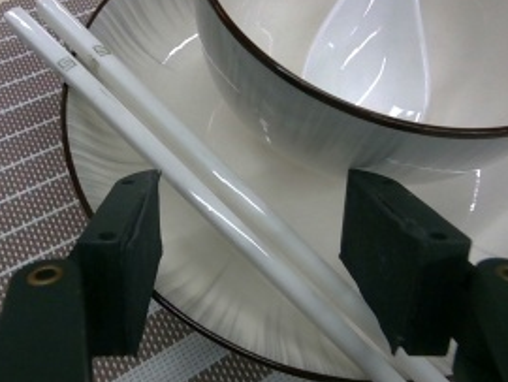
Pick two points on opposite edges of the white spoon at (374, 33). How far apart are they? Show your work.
True span: about 3.6 cm
Opposite edges: (318, 33), (424, 33)
Span in pixels = 424 - 318 = 106 px
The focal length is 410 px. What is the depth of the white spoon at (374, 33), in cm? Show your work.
Distance from the camera = focal length * true span / span in pixels = 410 * 3.6 / 106 = 13.9 cm
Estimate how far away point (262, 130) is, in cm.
11.0
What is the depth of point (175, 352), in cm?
12.7
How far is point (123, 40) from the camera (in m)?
0.155
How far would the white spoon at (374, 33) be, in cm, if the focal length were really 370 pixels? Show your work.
Distance from the camera = focal length * true span / span in pixels = 370 * 3.6 / 106 = 12.6 cm
